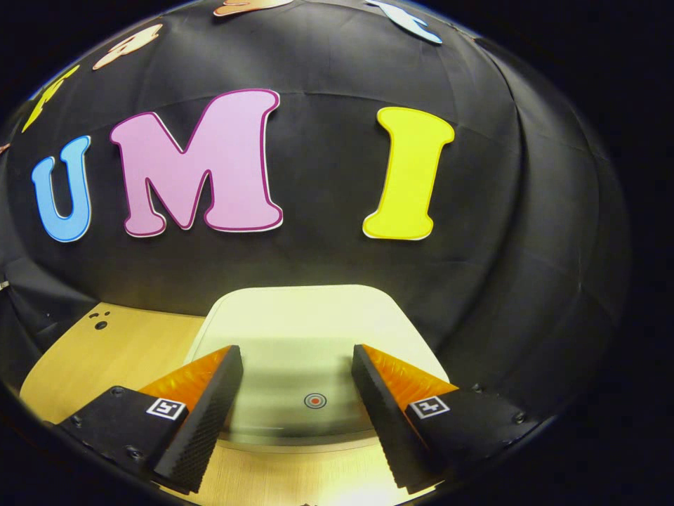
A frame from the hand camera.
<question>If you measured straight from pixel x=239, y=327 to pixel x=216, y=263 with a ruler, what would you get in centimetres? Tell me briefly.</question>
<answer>I'd say 28.1 cm.</answer>
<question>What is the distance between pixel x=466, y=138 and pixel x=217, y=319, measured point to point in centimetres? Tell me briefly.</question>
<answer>I'd say 55.7 cm.</answer>
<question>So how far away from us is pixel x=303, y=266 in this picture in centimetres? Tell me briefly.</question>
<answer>Maybe 45.8 cm.</answer>
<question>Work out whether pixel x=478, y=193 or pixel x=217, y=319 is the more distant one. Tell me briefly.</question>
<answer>The more distant is pixel x=478, y=193.</answer>
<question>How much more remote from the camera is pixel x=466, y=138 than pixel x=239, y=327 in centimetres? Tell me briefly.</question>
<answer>Roughly 15.7 cm.</answer>
